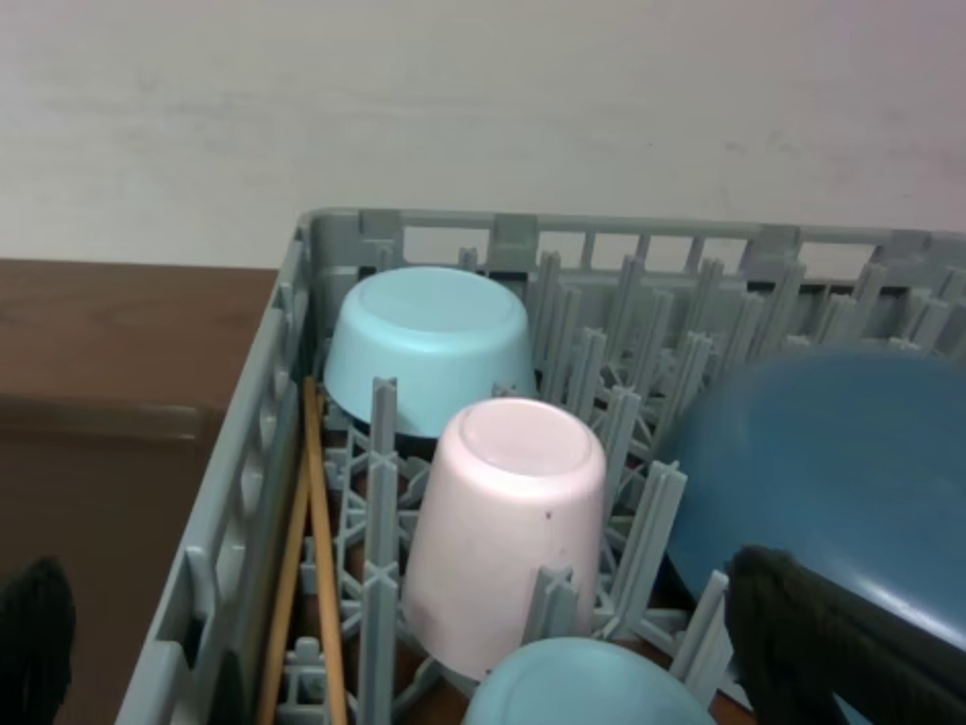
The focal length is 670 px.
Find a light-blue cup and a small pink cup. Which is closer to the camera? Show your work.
Light-blue cup: pixel (428, 320), depth: about 32.9 cm
Small pink cup: pixel (510, 521), depth: about 20.9 cm
Comparison: 20.9 < 32.9
Closer to the camera: small pink cup
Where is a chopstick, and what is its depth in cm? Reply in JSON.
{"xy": [330, 611], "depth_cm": 26.6}
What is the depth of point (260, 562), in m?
0.254
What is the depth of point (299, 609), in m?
0.280
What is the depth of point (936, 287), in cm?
47.1
